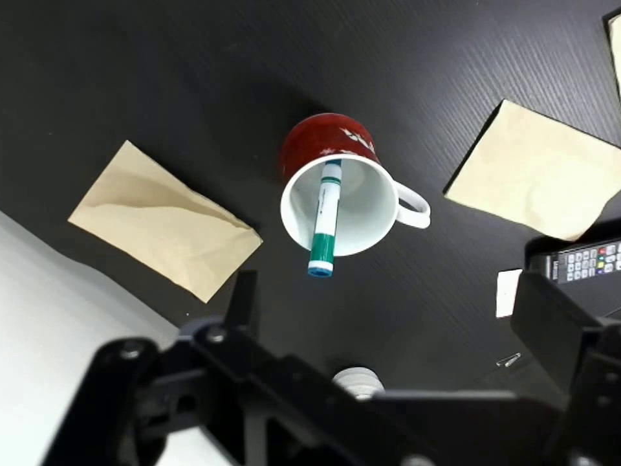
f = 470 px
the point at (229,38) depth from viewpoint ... 0.39m.
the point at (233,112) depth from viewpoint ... 0.42m.
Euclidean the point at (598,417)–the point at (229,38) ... 0.38m.
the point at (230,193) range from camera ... 0.46m.
